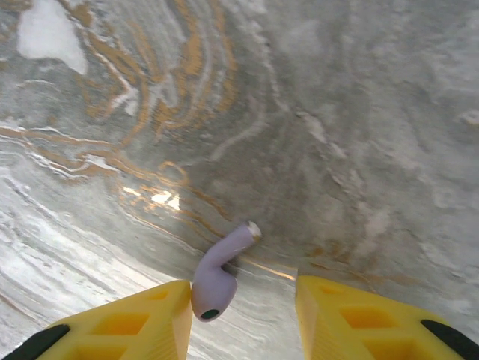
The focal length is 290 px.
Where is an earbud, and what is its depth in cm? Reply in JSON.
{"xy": [213, 289], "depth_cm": 9.1}
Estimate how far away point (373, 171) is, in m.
0.076
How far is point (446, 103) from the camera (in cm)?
6.8
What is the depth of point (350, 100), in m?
0.072
